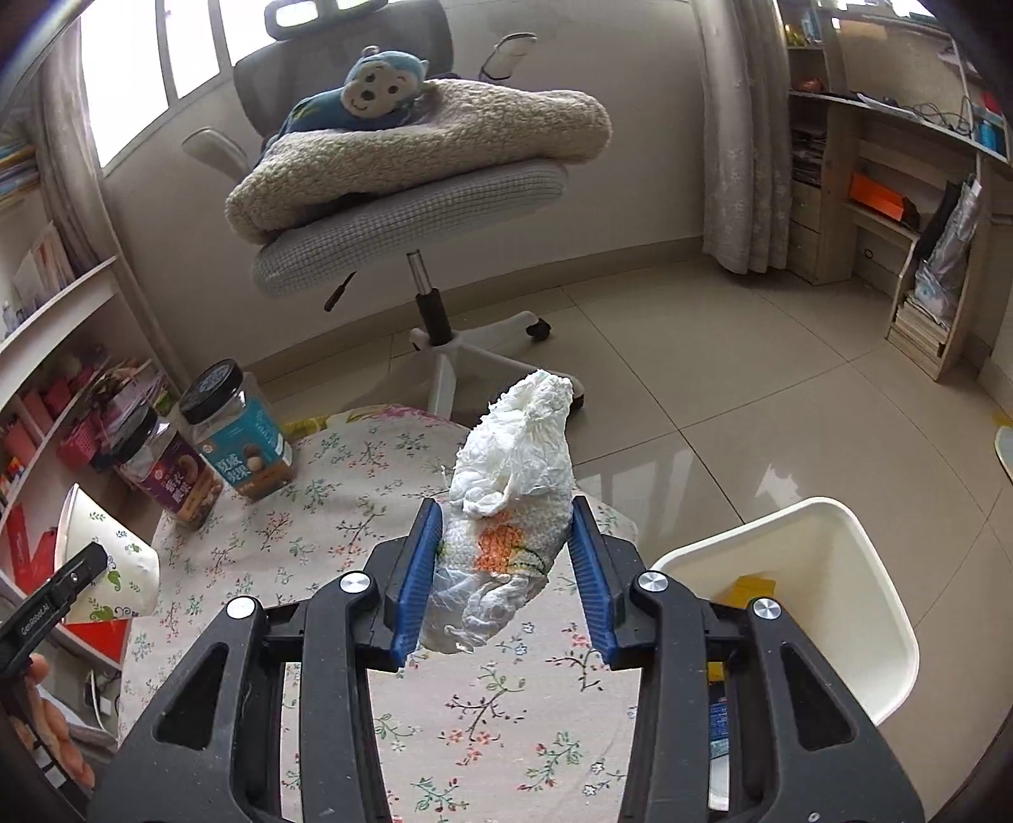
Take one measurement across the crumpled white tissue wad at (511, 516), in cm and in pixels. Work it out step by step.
Physical size ≈ 3.5 cm
Opposite edges: (448, 503), (568, 528)
Apparent size = √((568 − 448)² + (528 − 503)²) = 123 px
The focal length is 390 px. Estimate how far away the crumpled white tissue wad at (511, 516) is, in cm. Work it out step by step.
Depth = focal length × physical size / apparent size = 390 × 3.5 / 123 = 11.1 cm
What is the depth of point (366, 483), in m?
0.402
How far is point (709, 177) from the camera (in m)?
0.971
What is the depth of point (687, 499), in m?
0.598
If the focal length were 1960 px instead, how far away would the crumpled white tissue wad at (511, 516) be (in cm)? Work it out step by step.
Depth = focal length × physical size / apparent size = 1960 × 3.5 / 123 = 55.8 cm
